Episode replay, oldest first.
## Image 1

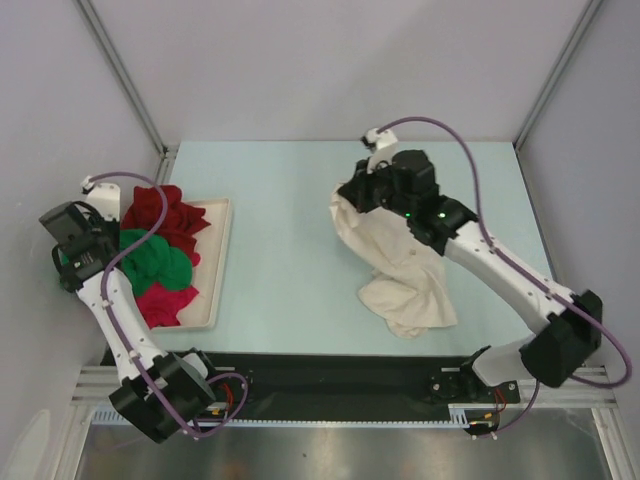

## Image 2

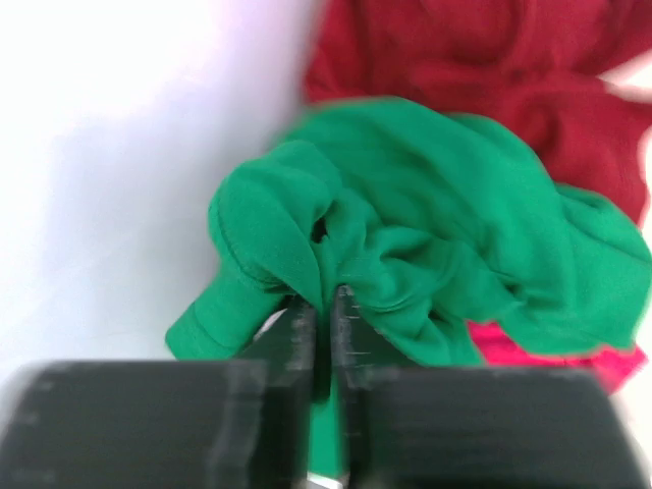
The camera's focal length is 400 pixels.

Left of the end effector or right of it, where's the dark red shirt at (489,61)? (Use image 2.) right
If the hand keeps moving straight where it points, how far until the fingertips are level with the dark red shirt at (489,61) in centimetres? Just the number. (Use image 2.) 14.4
